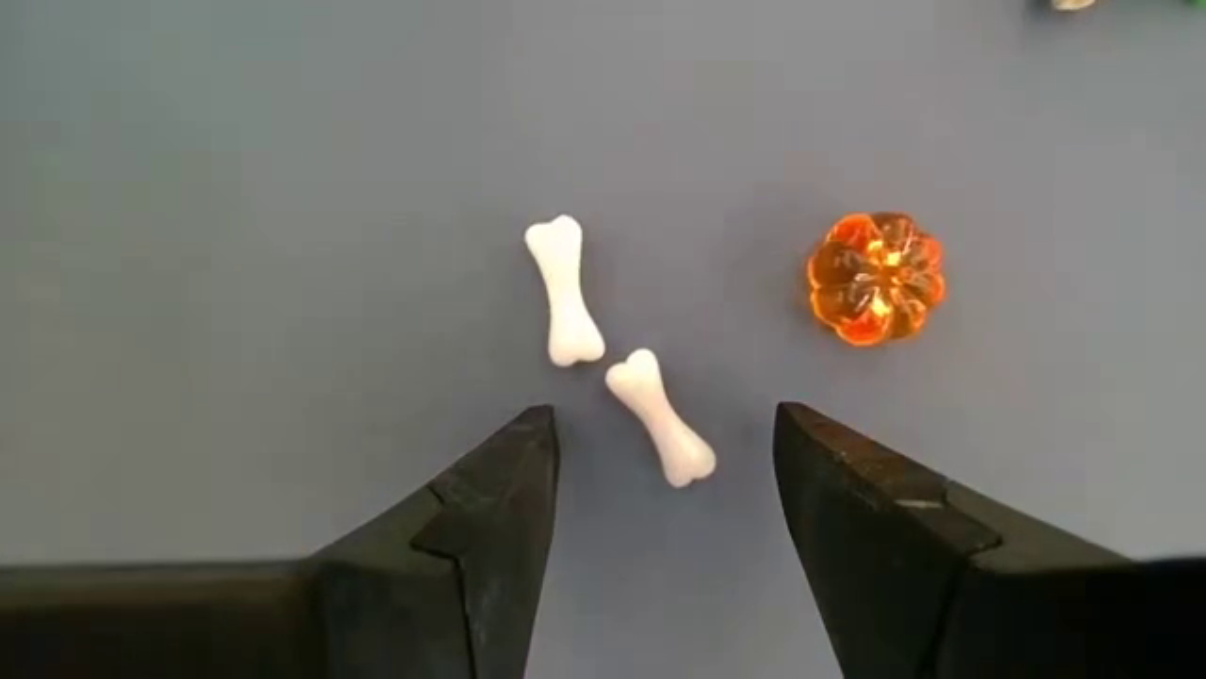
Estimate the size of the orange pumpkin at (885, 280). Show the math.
Actual size ~ 2.4 cm
Edges: (805, 280), (945, 280)
Size in pixels = 945 - 805 = 140 px
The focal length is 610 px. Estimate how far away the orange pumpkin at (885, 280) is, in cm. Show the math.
Depth = focal length * actual size / size in pixels = 610 * 2.4 / 140 = 10.5 cm
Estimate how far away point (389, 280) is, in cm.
10.5
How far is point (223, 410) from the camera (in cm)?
10.3
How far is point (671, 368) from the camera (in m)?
0.110
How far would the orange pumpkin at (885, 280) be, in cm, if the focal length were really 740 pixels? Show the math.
Depth = focal length * actual size / size in pixels = 740 * 2.4 / 140 = 12.7 cm
